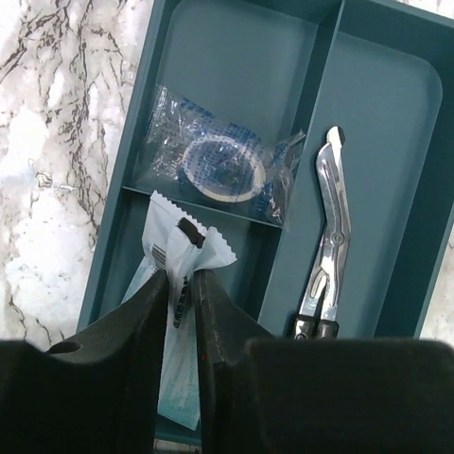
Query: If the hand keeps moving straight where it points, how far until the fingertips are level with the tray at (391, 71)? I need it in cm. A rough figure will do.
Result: 10 cm
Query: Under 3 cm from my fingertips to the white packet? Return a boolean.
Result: true
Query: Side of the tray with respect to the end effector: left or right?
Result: right
